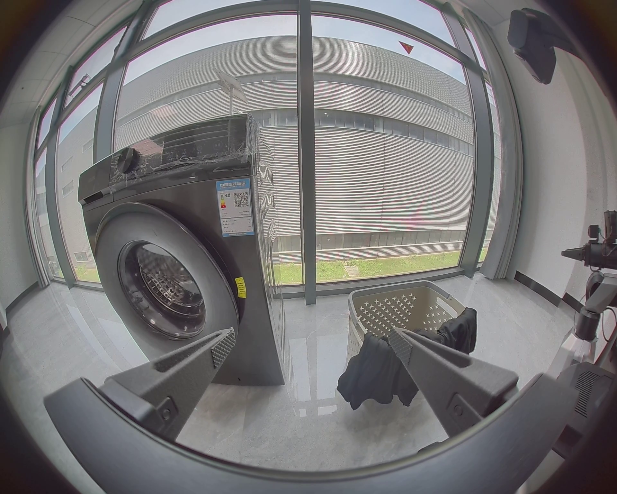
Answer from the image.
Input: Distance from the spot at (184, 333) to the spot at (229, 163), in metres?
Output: 0.485
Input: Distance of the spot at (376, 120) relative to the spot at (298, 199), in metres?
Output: 0.685
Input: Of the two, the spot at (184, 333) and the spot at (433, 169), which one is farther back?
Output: spot at (433, 169)
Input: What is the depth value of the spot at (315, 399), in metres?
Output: 0.473
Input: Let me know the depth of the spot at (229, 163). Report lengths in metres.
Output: 0.263
